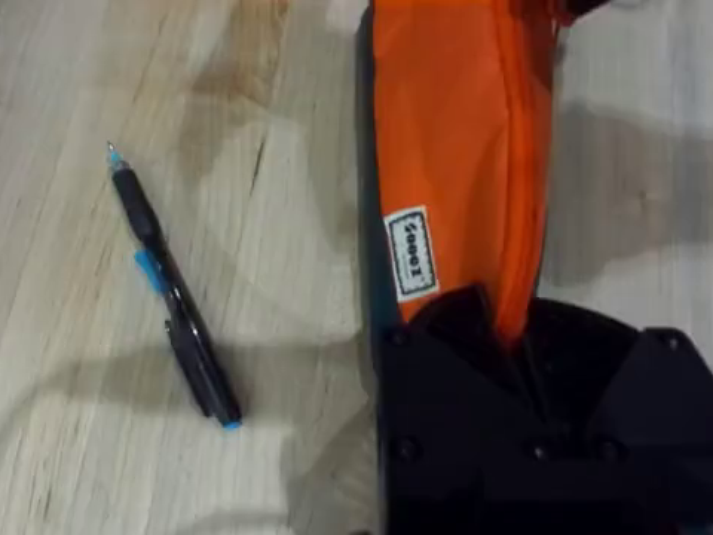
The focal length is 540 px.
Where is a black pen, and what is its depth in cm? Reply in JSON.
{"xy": [189, 336], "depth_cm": 23.7}
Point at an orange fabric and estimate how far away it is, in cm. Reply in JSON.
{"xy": [464, 51], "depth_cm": 20.7}
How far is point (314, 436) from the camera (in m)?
0.241
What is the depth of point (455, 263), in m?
0.199
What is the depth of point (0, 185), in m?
0.249
